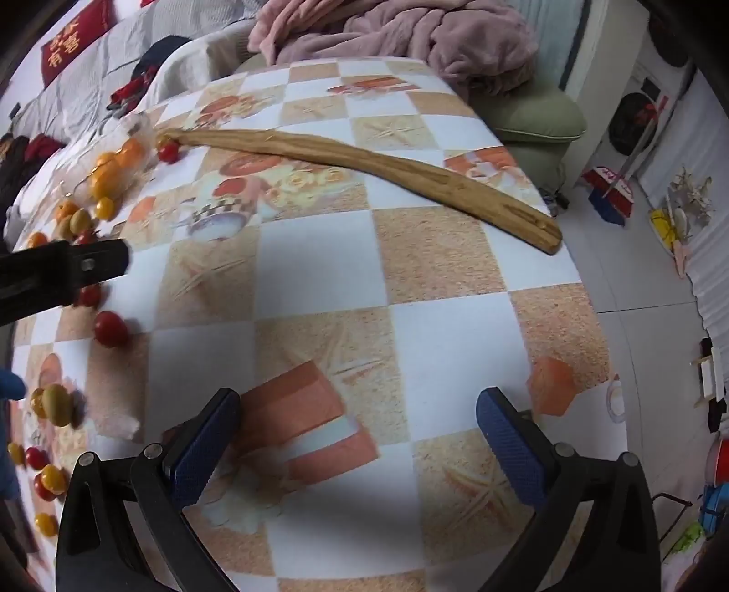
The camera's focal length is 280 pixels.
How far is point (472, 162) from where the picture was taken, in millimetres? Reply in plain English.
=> 180 mm or so.
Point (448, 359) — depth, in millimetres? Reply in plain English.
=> Roughly 121 mm.
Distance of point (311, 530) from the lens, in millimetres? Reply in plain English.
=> Approximately 90 mm.
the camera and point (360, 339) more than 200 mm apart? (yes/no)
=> No.
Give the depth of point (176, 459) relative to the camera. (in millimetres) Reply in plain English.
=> About 61 mm from the camera.
